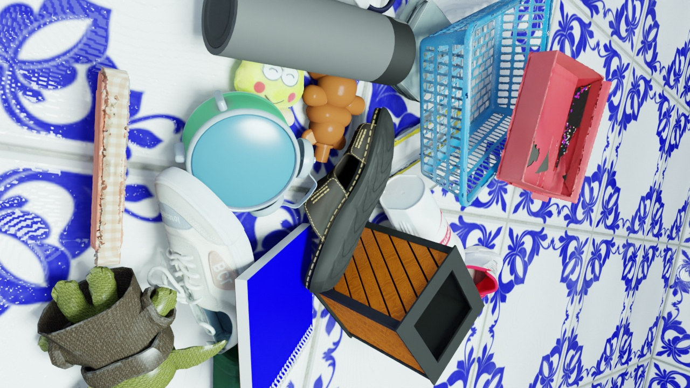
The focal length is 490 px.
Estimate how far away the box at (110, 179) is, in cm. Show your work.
Edge pixels: (114, 68), (106, 266)
True span parallel to the image plane ≈ 18.9 cm
Span in the image = √((114 − 106)² + (266 − 68)²) = 198 px
Depth = focal length × true span ÷ span in the image = 490 × 18.9 ÷ 198 = 46.8 cm
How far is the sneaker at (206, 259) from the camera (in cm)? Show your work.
Edge pixels: (170, 168), (225, 351)
True span parallel to the image plane ≈ 20.8 cm
Span in the image = √((225 − 170)² + (351 − 168)²) = 191 px
Depth = focal length × true span ÷ span in the image = 490 × 20.8 ÷ 191 = 53.4 cm
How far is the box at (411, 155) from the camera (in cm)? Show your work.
Edge pixels: (396, 118), (443, 209)
True span parallel to the image plane ≈ 16.8 cm
Span in the image = √((443 − 396)² + (209 − 118)²) = 102 px
Depth = focal length × true span ÷ span in the image = 490 × 16.8 ÷ 102 = 80.7 cm
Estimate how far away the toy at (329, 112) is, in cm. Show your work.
Edge pixels: (324, 74), (324, 163)
True span parallel to the image plane ≈ 11.7 cm
Span in the image = 163 − 74 = 89 px
Depth = focal length × true span ÷ span in the image = 490 × 11.7 ÷ 89 = 64.4 cm
